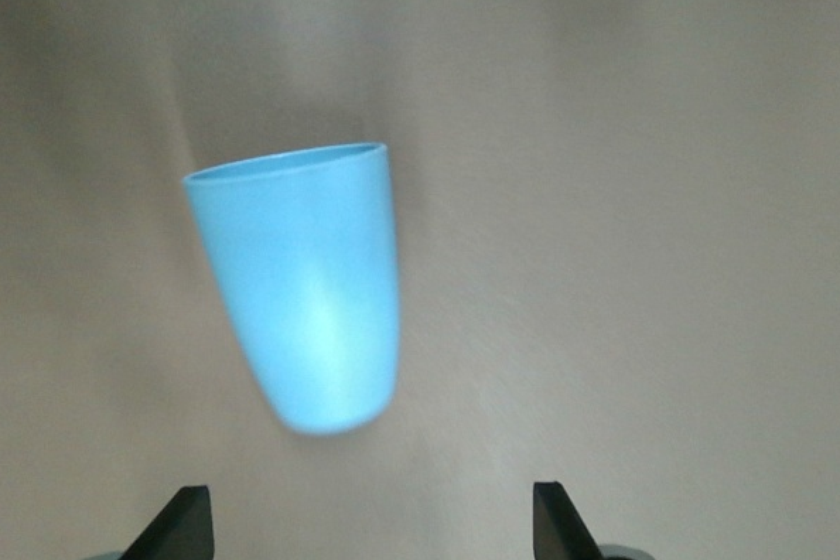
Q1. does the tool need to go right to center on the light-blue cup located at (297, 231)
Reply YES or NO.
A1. NO

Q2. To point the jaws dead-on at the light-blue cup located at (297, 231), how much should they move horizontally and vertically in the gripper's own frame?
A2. 1.1 in to the left / 3.1 in up

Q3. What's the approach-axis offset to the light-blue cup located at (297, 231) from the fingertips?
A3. 1.6 in

